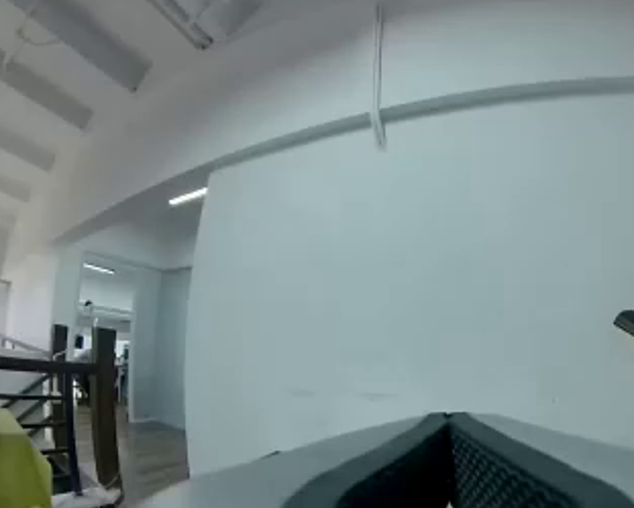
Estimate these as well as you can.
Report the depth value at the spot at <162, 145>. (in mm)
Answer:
2159 mm
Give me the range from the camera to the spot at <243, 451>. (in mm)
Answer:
1212 mm
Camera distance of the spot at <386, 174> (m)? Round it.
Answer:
1.18 m
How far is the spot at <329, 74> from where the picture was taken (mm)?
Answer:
1460 mm
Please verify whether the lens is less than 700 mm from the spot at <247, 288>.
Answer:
No
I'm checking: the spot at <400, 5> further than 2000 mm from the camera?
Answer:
No
